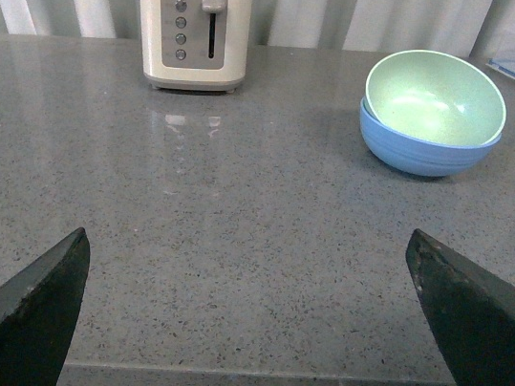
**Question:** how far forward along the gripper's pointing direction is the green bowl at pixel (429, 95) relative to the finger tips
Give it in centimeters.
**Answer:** 34.6 centimetres

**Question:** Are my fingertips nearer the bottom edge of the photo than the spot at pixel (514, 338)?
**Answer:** no

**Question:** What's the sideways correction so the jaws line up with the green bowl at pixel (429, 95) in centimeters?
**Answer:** 25.0 centimetres right

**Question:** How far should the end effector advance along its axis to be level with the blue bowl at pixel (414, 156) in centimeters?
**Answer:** 23.9 centimetres

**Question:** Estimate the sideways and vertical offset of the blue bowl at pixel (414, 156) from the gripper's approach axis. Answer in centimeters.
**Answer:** 18.8 centimetres right, 10.7 centimetres down

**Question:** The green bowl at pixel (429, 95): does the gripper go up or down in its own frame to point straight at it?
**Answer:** down

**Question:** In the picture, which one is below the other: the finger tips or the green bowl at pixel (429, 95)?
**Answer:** the finger tips

